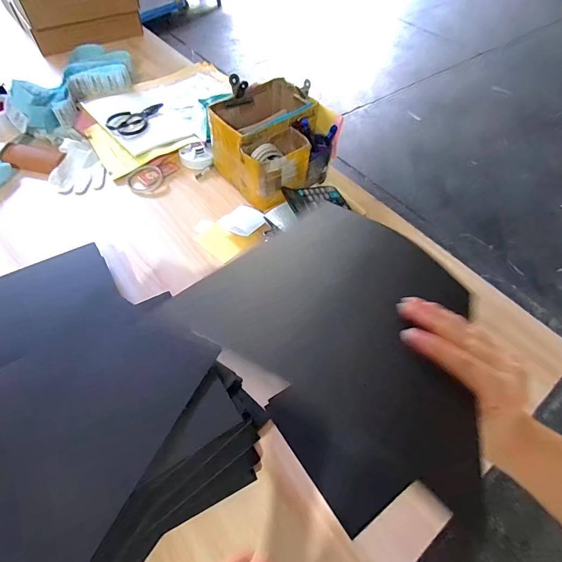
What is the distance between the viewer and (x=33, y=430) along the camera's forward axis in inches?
16.12

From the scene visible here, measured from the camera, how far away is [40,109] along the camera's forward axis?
0.909 metres

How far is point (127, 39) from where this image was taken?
4.346 ft

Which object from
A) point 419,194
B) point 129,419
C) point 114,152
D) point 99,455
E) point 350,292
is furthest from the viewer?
point 419,194

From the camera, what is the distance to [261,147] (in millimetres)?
760

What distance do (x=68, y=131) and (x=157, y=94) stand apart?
0.269 m

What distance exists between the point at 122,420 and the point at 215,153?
0.636 m

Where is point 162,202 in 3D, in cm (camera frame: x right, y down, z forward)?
(-27.5, -18.2, 82.9)

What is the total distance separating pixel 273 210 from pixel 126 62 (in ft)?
2.544

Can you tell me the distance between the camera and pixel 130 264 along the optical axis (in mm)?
720

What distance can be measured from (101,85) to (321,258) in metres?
0.895

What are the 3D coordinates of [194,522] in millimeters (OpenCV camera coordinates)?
(-116, 325, 480)

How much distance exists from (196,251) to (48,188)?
414 millimetres

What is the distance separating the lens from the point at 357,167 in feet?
7.730

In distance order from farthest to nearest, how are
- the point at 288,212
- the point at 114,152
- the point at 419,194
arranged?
the point at 419,194
the point at 114,152
the point at 288,212

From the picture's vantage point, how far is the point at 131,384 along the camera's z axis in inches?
19.47

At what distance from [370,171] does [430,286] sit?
190.9cm

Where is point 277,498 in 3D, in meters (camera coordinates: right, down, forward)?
(-0.005, 0.302, 0.496)

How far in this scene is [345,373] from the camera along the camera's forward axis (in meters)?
0.588

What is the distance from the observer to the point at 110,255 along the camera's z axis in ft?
2.401

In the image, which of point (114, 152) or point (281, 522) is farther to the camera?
point (114, 152)

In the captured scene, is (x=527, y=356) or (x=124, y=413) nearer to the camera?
(x=124, y=413)

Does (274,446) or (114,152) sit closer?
(274,446)
